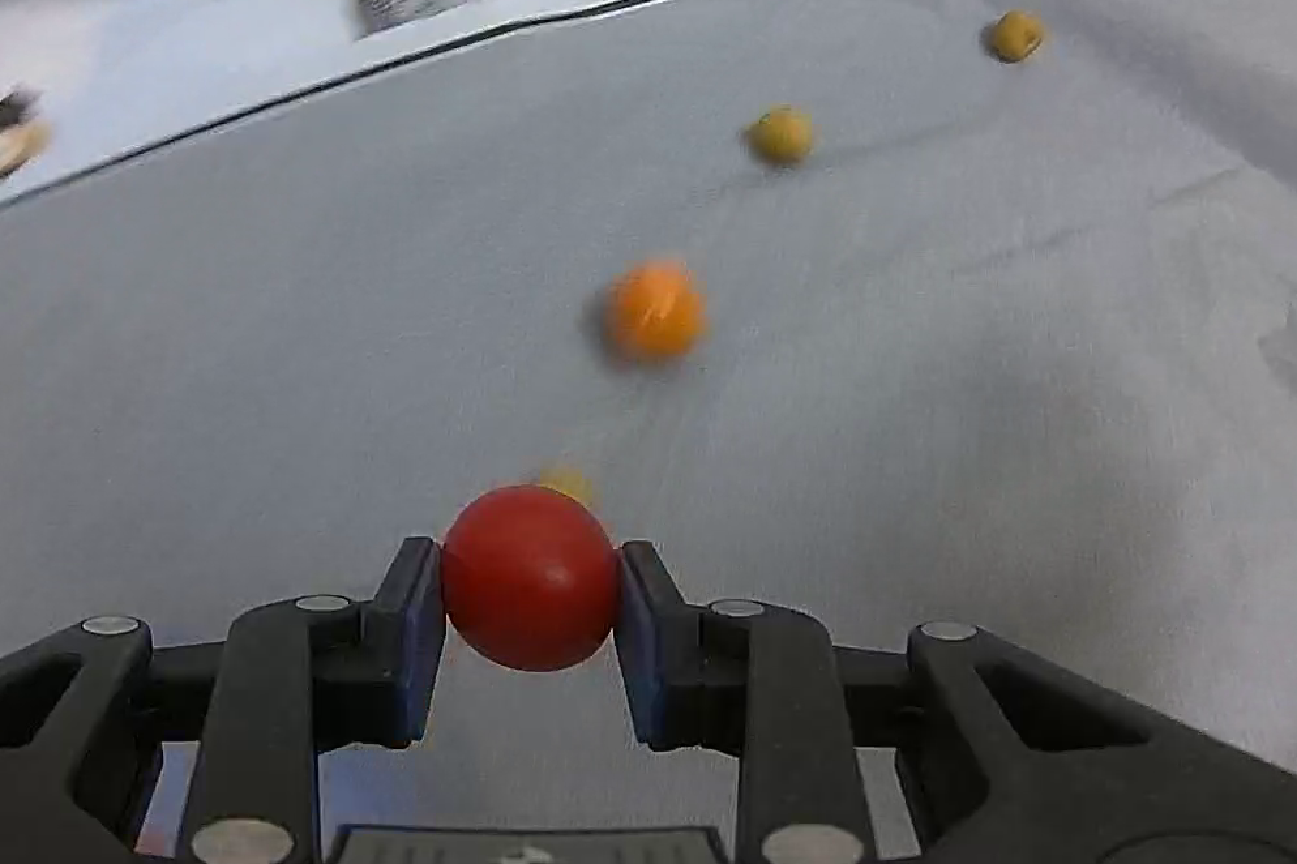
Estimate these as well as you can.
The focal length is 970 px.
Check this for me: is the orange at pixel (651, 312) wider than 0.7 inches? yes
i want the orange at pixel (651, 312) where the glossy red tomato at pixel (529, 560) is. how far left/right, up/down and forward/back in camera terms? 1.9 inches left / 1.6 inches down / 9.9 inches back
